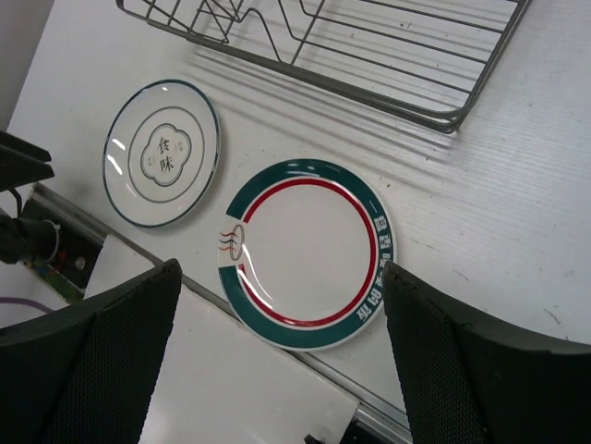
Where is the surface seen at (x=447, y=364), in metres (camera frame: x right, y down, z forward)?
(0.036, 0.033, 0.085)

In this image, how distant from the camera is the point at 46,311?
1.849ft

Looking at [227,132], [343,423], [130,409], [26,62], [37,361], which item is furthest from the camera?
[26,62]

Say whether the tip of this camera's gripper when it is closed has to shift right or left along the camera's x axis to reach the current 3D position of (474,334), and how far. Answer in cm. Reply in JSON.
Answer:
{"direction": "right", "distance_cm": 4.4}

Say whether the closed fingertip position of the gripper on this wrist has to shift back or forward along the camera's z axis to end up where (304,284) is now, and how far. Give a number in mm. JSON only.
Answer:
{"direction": "forward", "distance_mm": 244}

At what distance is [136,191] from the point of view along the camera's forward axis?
0.511 metres

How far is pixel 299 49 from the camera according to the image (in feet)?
1.391

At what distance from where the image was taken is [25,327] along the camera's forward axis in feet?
0.260

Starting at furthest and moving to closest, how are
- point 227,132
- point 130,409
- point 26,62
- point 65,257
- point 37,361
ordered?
1. point 26,62
2. point 65,257
3. point 227,132
4. point 130,409
5. point 37,361

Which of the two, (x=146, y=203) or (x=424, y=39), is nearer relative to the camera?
(x=424, y=39)

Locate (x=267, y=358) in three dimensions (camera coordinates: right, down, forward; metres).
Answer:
(-0.032, 0.145, 0.401)

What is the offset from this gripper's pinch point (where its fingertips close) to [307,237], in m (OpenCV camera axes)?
(0.020, -0.006, 0.247)

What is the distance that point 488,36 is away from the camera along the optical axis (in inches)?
13.59

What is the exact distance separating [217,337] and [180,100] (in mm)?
315

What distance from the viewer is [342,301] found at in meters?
0.370

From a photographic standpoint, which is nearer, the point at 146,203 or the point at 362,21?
the point at 362,21

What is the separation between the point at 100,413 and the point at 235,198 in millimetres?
338

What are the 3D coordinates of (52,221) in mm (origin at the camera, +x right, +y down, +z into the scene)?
(-382, -9, 561)

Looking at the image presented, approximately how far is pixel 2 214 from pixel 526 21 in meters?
0.635

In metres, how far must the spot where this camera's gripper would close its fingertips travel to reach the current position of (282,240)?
0.259

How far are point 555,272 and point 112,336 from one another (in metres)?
0.344

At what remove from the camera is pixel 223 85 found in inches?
18.39

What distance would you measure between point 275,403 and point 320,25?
43.1 centimetres

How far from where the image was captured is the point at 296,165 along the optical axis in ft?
1.293

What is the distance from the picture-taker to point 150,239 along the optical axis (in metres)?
0.492

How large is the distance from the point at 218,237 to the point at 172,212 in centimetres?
9.6

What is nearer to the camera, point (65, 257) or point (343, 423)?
point (343, 423)
